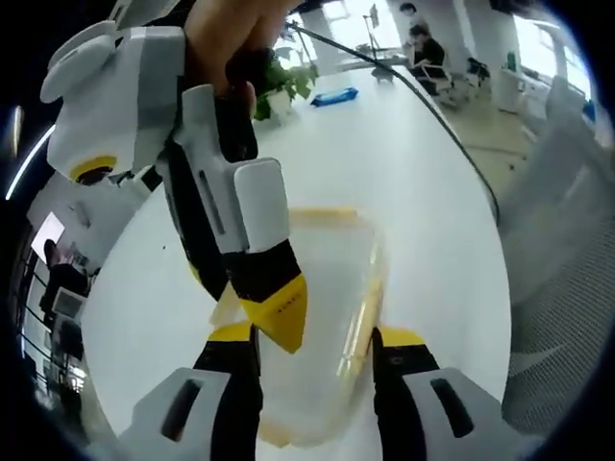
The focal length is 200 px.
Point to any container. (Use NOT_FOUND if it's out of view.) column 328, row 317
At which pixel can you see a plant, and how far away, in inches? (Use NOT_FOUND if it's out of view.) column 282, row 81, 21.5 inches
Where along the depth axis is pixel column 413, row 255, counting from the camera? 7.8 inches.
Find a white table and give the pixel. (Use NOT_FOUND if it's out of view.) column 405, row 163
